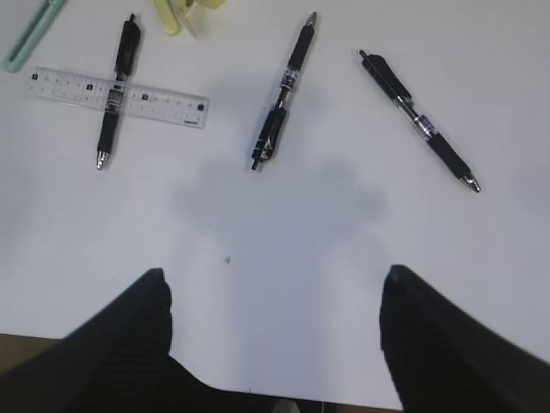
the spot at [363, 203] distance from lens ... 34cm
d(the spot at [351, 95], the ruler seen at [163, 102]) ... 16cm
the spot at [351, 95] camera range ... 36cm
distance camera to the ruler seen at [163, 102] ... 37cm
